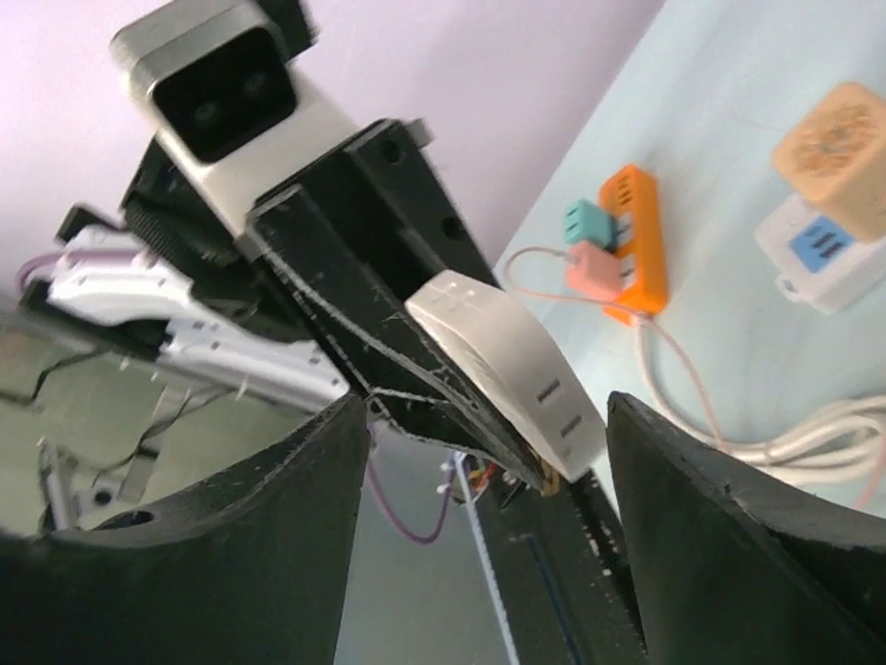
Query: From the camera's view, which way would the orange power strip at pixel <629, 200> have to be slid to move it toward the gripper, right or left?
Result: Left.
Query: To close the gap between the white power strip at pixel <832, 266> and the adapter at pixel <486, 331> by moving only the adapter, which way should the arm slide it in the image, left or right?
Result: Right.
Query: Does the orange power strip at pixel <629, 200> lie within pixel columns 0 to width / 2?
Result: No.
Query: Suppose a person claims the orange power strip at pixel <629, 200> is farther from the lens than the adapter. Is that person wrong or right?
Result: Right.
Query: Which way, leftward or rightward in the camera's view, must the white power strip at pixel <832, 266> be slid to knock into the adapter?
Result: Leftward.
Query: To make 'the adapter is ___ the camera than the white power strip at pixel <832, 266>' true, which would you put in the blank, closer to or farther from?
Result: Closer to.
